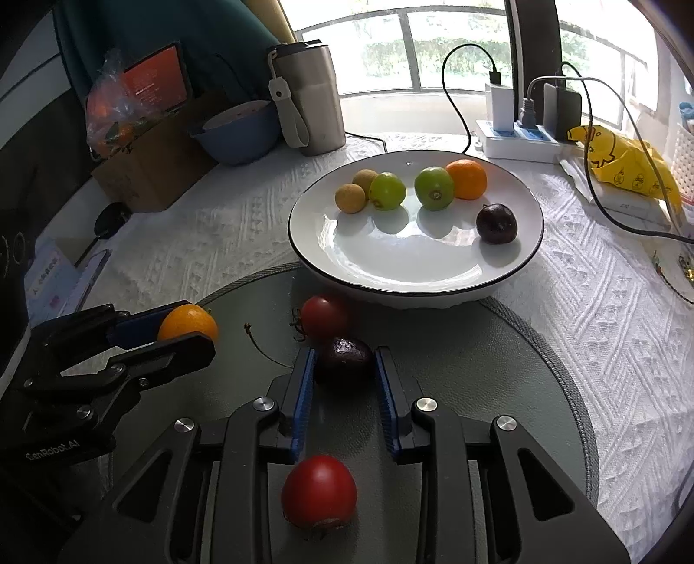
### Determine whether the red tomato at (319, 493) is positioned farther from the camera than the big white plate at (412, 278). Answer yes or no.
no

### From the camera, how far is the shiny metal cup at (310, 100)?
27.0 cm

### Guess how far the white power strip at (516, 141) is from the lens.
21.7 cm

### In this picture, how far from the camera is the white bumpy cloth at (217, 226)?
26.6 cm

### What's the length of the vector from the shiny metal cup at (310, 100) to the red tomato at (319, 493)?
36.0 cm

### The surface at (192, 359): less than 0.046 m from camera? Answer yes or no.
no

